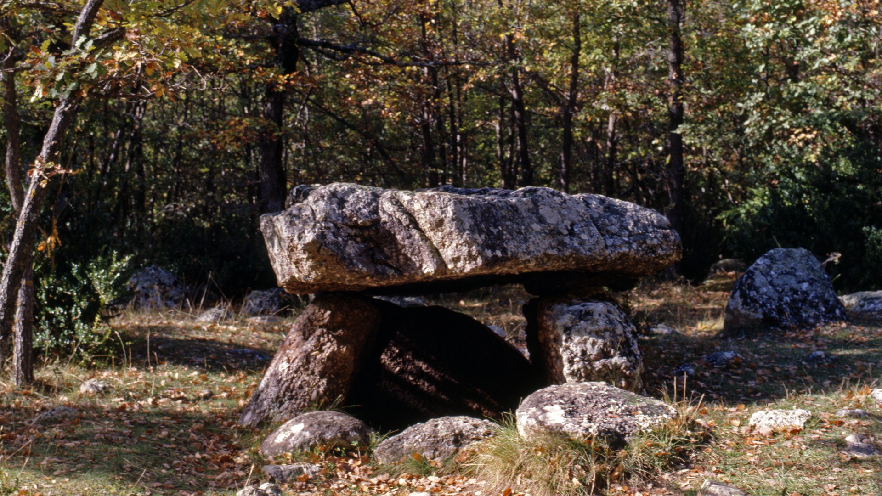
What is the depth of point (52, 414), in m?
5.71
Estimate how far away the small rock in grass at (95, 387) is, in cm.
652.7
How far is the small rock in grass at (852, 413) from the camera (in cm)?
541.0
